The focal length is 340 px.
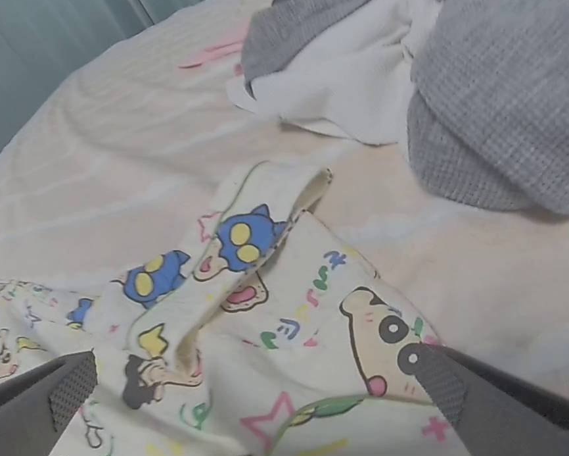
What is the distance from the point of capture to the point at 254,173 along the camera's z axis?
0.201m

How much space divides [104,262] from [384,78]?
237 mm

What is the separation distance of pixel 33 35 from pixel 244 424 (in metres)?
1.684

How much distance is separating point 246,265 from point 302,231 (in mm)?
34

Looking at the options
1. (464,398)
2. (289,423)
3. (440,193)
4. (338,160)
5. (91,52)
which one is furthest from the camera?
(91,52)

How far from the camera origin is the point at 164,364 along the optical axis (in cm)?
14.5

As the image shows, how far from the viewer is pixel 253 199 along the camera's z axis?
19.1cm

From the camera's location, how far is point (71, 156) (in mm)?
413

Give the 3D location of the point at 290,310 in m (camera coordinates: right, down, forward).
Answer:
(0.003, 0.036, 0.150)

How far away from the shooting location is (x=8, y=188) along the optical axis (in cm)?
47.8

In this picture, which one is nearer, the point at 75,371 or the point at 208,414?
the point at 75,371

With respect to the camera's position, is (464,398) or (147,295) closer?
(464,398)

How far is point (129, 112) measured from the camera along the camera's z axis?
43.2 cm

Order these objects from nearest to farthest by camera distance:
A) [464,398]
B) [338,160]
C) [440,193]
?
1. [464,398]
2. [440,193]
3. [338,160]

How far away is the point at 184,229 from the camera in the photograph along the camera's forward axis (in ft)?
0.721

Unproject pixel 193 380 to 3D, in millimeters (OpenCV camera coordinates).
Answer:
(-37, 66, 137)

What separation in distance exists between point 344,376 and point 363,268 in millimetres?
47

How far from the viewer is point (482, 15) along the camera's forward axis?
4.87 inches

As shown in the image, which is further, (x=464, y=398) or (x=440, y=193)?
(x=440, y=193)

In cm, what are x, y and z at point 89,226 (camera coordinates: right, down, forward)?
(-17.8, 0.2, 28.2)

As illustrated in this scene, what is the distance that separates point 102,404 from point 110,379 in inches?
0.61

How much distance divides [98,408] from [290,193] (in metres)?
0.147

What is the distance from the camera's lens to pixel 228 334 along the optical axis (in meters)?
0.144
